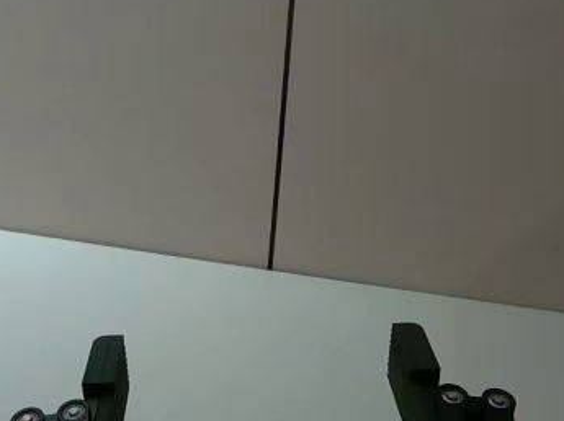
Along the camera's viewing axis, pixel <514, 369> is 0.471 m out.
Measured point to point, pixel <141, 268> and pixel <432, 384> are 0.428 m apart.
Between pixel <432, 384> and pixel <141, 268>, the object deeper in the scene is pixel <141, 268>.
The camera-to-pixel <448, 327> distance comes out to 0.509 m.
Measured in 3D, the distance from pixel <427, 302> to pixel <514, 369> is 0.088 m.
